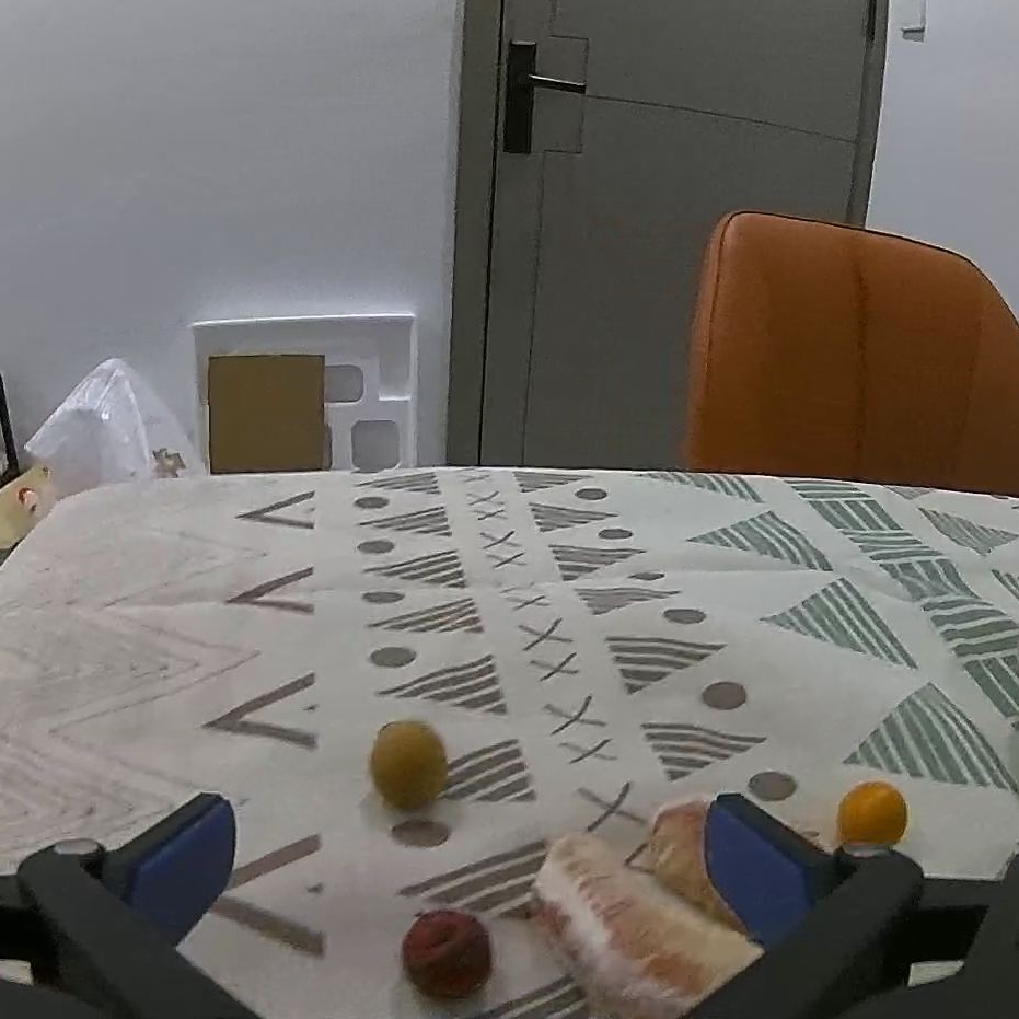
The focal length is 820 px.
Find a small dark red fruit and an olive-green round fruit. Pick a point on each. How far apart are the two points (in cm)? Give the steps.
Small dark red fruit: at (447, 954), depth ≈ 19.9 cm
Olive-green round fruit: at (408, 762), depth ≈ 25.3 cm
Offset across the image ≈ 4.4 cm
Depth offset = 25.3 - 19.9 = 5.4 cm
Total distance = √(offset across the image² + depth offset²) = √(4.4² + 5.4²) = 7.0 cm
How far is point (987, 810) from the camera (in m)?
0.26
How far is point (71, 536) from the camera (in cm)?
40.7
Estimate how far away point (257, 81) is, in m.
1.28
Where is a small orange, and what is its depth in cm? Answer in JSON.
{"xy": [870, 812], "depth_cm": 24.0}
